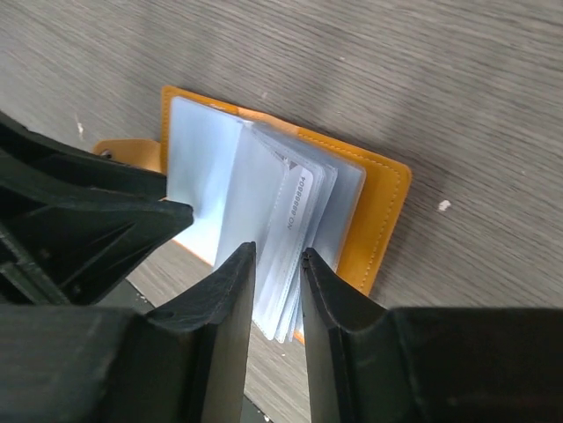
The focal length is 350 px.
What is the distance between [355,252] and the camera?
164 millimetres

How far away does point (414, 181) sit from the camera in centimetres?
14.8

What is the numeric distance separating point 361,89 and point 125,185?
144mm

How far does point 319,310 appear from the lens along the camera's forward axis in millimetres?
79

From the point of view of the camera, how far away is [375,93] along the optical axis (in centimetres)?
14.8

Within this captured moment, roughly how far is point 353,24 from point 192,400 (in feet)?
0.488

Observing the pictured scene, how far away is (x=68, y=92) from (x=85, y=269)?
0.592ft

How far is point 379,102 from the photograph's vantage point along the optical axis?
14.8cm

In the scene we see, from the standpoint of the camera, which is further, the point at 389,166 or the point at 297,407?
the point at 297,407

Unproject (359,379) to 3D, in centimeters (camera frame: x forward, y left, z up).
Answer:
(5.3, -1.2, -2.6)

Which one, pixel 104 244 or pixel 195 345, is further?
pixel 104 244

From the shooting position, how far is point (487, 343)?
0.033 metres

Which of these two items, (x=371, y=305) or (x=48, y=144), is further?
(x=48, y=144)

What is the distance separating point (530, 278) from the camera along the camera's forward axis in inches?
5.22

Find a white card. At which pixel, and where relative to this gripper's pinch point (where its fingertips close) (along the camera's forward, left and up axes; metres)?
(295,207), offset (0.001, -0.008, 0.020)

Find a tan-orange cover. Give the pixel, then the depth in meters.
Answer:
(380, 221), 0.154 meters

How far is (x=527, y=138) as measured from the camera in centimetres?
12.3

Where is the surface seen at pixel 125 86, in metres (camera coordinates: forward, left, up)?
(0.236, 0.109, 0.086)
